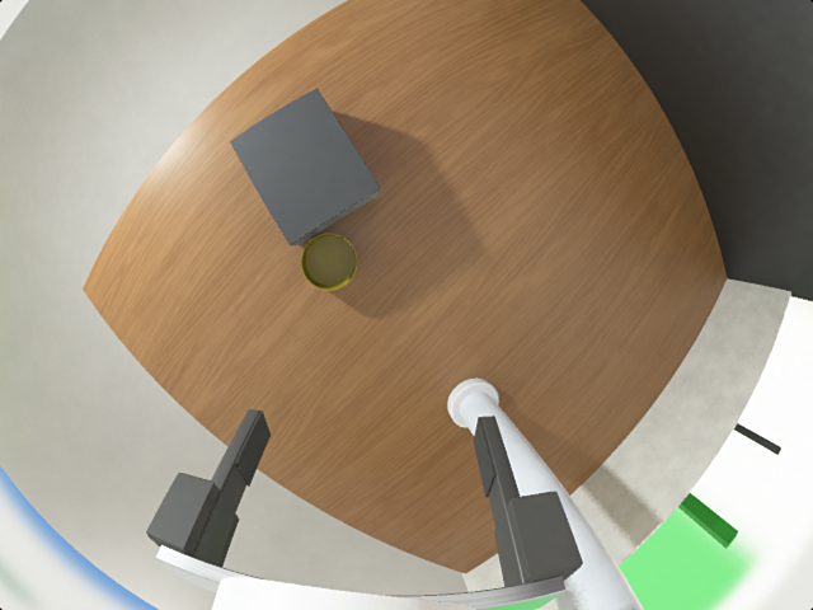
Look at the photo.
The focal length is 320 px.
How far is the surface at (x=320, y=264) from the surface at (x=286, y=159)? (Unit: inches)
6.2
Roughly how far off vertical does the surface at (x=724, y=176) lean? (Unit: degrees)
0
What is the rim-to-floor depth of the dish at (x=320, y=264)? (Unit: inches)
1.2
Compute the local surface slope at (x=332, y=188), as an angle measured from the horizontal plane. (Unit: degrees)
0
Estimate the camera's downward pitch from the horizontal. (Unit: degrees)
76
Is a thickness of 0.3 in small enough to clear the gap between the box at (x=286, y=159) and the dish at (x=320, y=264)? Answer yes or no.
no
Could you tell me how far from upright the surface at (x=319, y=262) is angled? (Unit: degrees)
90
